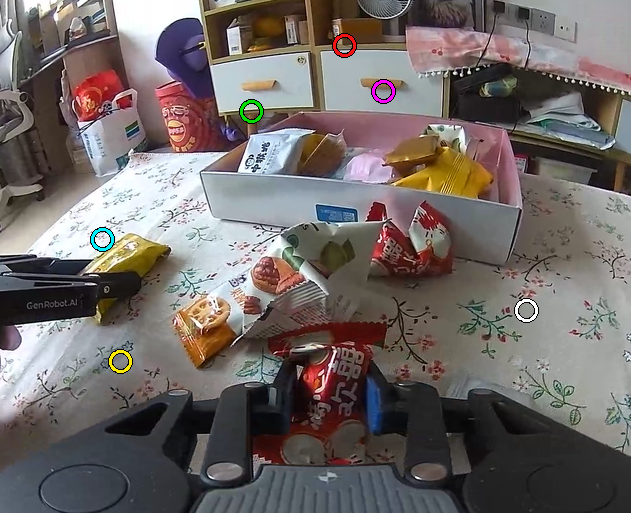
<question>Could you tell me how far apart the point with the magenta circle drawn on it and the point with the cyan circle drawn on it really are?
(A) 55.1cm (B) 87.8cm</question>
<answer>B</answer>
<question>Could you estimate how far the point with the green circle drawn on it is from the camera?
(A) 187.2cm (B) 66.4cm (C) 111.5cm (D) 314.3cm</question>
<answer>C</answer>
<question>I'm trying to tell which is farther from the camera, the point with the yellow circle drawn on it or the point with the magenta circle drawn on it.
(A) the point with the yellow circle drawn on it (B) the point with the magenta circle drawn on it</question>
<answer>B</answer>
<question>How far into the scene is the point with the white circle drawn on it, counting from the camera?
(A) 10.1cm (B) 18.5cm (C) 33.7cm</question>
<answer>B</answer>
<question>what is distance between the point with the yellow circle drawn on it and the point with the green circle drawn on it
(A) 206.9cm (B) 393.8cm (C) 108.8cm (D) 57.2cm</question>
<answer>C</answer>
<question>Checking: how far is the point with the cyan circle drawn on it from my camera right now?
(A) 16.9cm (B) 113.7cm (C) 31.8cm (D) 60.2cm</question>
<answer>C</answer>
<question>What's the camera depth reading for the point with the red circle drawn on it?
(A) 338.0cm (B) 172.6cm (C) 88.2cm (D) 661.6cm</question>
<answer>C</answer>
